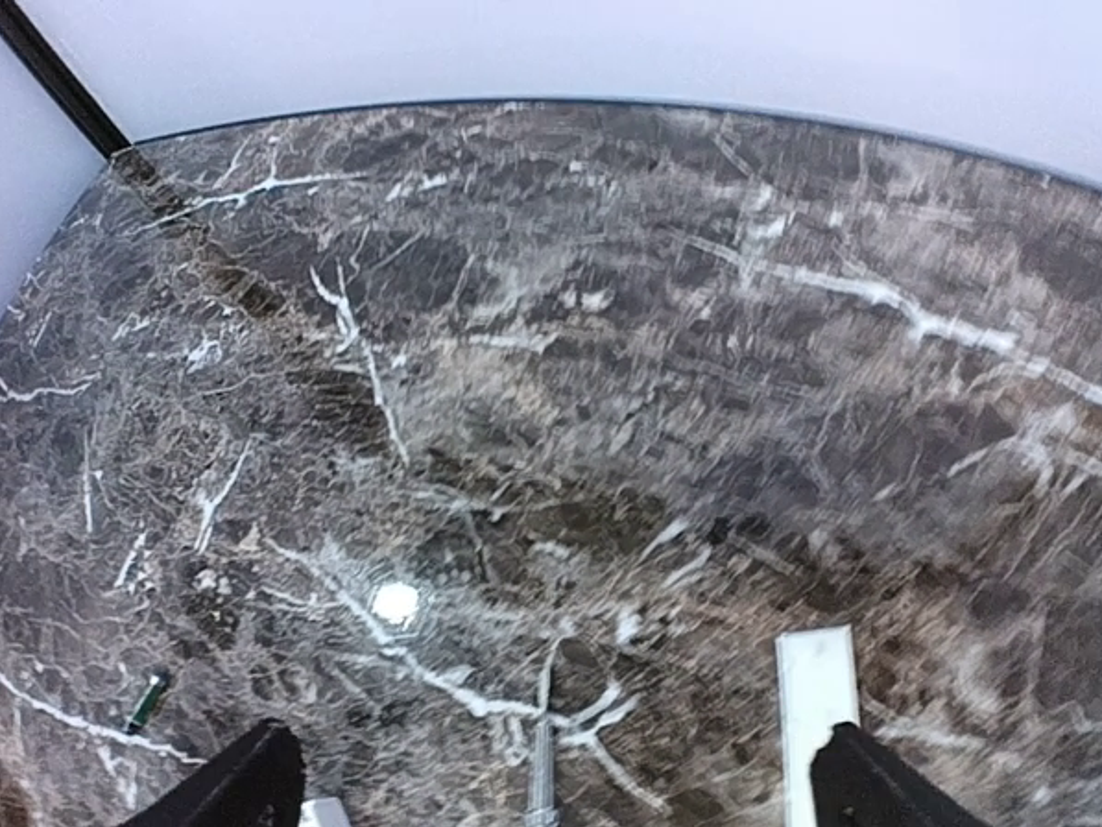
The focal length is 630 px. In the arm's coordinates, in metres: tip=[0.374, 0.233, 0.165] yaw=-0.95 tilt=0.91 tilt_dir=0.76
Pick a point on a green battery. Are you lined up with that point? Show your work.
Green battery: at (159, 682)
Going straight down, the gripper lands at: (633, 744)
Gap right in the image: about -0.251 m
Gap up in the image: about 0.014 m
Image right, in the arm's axes = (cos(yaw), sin(yaw)) = (cos(-0.95), sin(-0.95)) = (0.582, -0.813)
Image up, in the arm's axes = (-sin(yaw), cos(yaw)) = (0.813, 0.582)
Move = gap right * image right + gap up * image up = -0.251 * (0.582, -0.813) + 0.014 * (0.813, 0.582) = (-0.135, 0.212) m
Target = tip + move = (0.374, 0.233) + (-0.135, 0.212) = (0.239, 0.445) m
Distance to move = sqrt((-0.135)^2 + 0.212^2) = 0.251 m
Lined up (within 0.02 m)? 0.251 >= 0.02, so no
